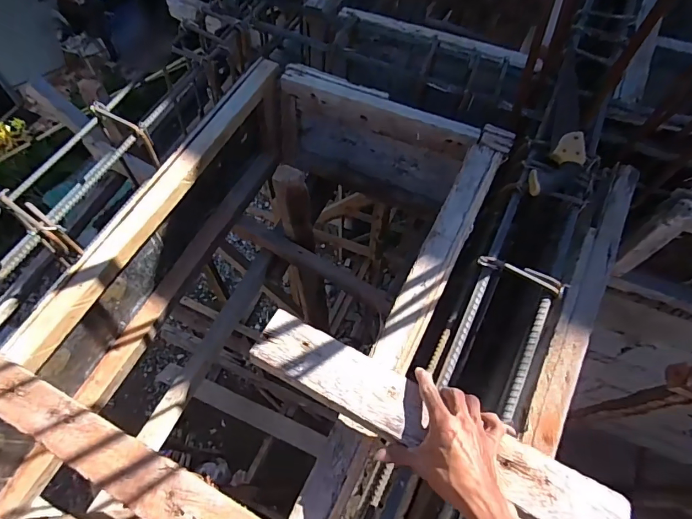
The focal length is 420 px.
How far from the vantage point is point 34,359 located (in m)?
0.643

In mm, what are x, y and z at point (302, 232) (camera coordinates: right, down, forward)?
(-114, -69, 1084)

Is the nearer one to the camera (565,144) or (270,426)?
(565,144)

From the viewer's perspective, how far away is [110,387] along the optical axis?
2.878 ft

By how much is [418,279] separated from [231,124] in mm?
515

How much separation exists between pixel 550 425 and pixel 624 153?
0.604 metres

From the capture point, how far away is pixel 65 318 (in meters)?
0.675

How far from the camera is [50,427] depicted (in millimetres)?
547

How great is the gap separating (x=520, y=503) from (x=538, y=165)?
55.9cm

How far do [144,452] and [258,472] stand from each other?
1918 millimetres

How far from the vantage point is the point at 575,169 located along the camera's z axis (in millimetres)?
787

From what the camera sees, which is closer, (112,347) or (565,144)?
(565,144)

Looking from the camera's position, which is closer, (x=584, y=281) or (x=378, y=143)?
(x=584, y=281)

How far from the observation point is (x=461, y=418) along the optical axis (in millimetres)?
482

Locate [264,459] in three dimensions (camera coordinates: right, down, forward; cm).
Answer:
(-44.4, 107.2, 224.1)

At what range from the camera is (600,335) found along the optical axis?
1661 mm

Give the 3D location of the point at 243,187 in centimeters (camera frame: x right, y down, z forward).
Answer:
(-28.0, -19.5, 112.4)

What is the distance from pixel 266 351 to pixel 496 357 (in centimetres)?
58.0

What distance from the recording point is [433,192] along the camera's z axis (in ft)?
3.733

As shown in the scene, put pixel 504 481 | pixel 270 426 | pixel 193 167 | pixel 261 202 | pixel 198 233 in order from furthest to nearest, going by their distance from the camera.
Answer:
pixel 270 426, pixel 261 202, pixel 198 233, pixel 193 167, pixel 504 481

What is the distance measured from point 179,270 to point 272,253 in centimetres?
27.2

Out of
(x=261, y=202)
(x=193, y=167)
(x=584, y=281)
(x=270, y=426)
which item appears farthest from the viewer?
(x=270, y=426)

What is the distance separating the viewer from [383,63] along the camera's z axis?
110.1cm
